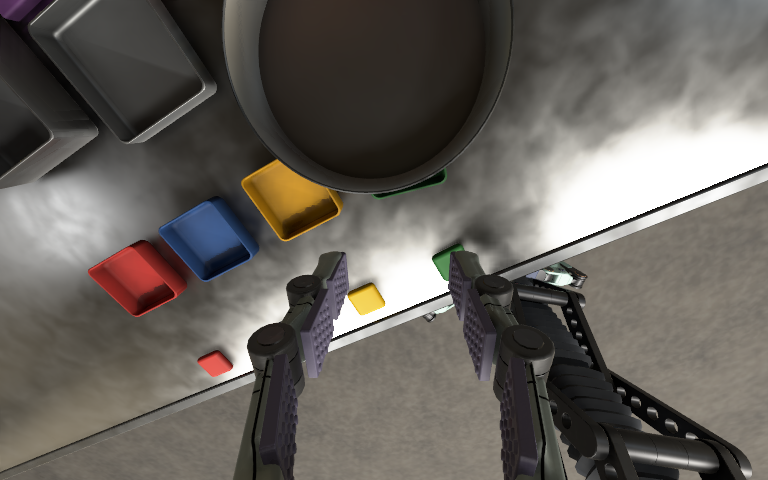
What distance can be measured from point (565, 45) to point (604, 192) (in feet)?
0.64

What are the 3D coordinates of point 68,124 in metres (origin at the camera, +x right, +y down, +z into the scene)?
(-0.379, -0.139, 0.348)

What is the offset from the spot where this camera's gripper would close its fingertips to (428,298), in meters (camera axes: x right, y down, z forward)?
(0.067, 0.074, 0.340)

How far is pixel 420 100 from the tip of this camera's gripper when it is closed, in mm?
263

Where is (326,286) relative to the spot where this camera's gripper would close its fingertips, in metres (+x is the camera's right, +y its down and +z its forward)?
(-0.032, -0.002, -0.011)

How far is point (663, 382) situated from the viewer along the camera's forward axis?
175.9 centimetres

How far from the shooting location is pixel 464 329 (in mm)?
122

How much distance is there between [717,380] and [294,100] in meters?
2.72

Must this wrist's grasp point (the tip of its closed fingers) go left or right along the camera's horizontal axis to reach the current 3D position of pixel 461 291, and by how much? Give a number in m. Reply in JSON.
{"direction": "right", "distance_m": 0.027}

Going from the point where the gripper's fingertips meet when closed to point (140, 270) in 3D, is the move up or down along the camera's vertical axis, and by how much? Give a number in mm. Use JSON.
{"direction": "down", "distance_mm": 27}

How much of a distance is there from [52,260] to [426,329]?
148.8 cm

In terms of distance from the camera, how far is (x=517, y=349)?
8.5cm

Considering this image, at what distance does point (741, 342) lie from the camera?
161.7 centimetres

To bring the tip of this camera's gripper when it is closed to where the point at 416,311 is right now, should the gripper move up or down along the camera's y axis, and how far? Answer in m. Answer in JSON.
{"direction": "down", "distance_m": 0.097}

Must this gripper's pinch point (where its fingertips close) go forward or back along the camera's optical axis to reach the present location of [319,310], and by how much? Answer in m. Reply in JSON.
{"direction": "back", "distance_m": 0.032}

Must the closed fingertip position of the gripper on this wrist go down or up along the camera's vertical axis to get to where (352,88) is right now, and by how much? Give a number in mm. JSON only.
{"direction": "up", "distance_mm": 194}

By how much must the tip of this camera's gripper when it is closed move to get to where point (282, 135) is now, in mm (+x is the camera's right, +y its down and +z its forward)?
(-126, -145, 203)

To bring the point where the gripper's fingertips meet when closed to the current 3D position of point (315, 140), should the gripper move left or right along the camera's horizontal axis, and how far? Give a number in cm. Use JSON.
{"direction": "left", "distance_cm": 8.8}

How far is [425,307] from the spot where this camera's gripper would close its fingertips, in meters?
0.36

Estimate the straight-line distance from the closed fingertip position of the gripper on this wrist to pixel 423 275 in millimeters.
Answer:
329
